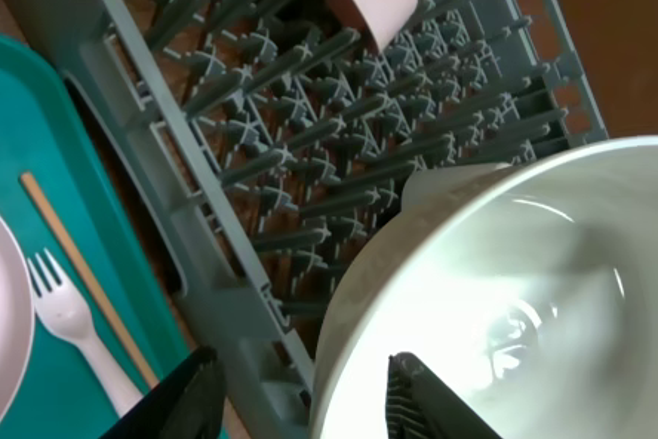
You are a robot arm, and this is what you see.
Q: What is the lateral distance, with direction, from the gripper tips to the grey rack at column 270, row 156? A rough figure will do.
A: left by 2 centimeters
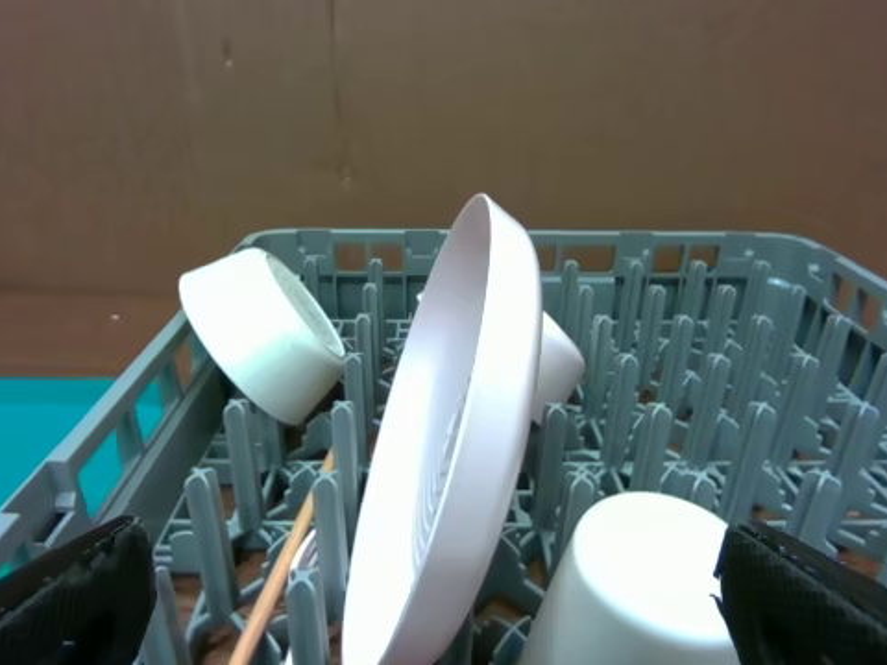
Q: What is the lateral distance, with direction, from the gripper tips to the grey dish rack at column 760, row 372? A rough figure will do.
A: right by 23 centimeters
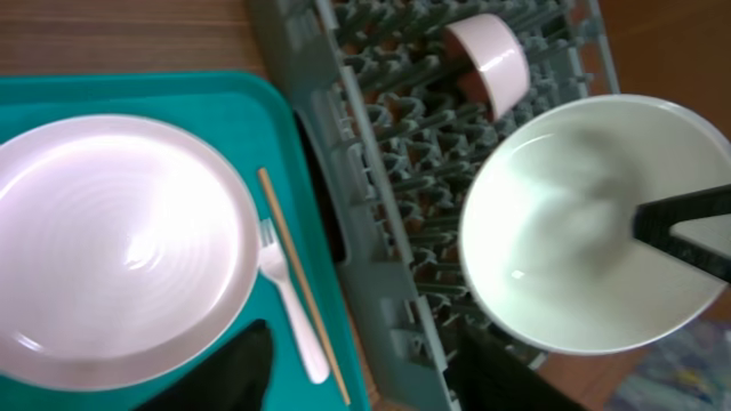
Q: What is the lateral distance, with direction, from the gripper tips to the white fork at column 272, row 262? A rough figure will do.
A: left by 8 centimeters
